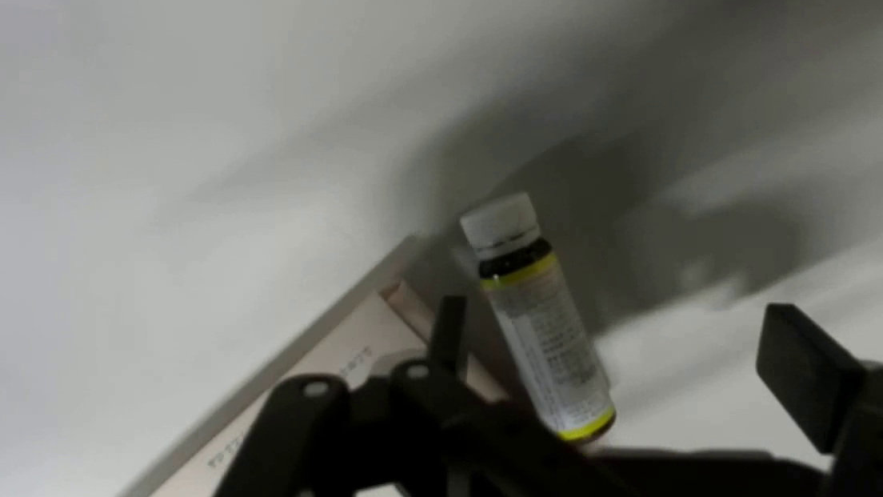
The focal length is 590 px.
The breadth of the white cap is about 2.1 centimeters.
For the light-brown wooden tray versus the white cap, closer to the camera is the white cap.
